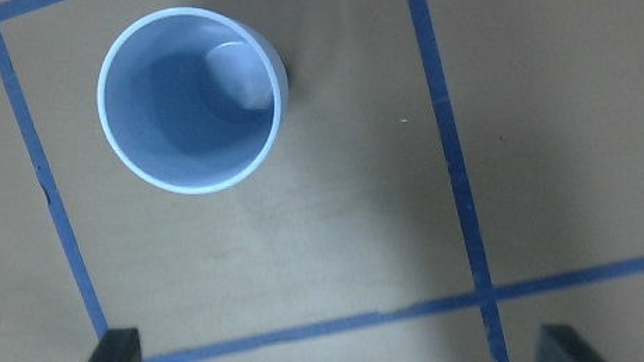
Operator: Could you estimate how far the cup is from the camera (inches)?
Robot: 14.5 in or so.
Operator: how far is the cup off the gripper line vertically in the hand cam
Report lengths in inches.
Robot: 1.9 in up in the tool frame.
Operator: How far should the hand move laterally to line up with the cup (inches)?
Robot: About 2.8 in to the left, I think.
